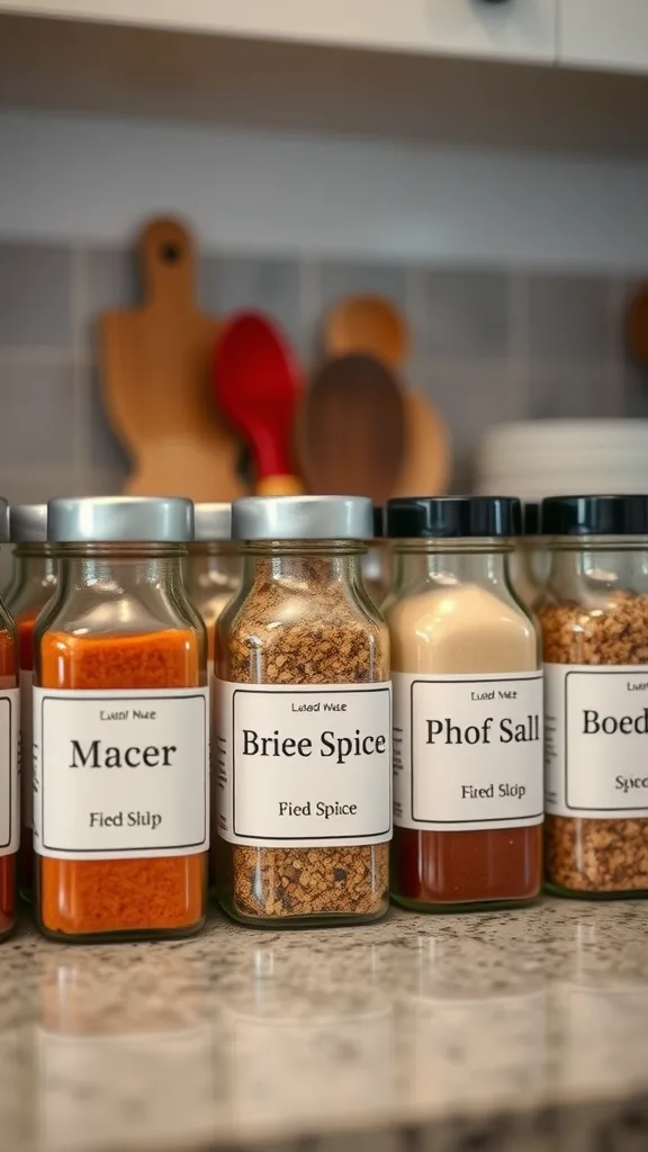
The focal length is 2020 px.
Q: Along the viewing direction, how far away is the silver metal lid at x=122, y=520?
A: around 51.9 cm
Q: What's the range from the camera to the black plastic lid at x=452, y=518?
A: around 54.7 cm
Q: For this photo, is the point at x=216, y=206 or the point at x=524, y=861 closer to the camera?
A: the point at x=524, y=861
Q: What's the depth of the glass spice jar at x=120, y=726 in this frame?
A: around 52.1 cm
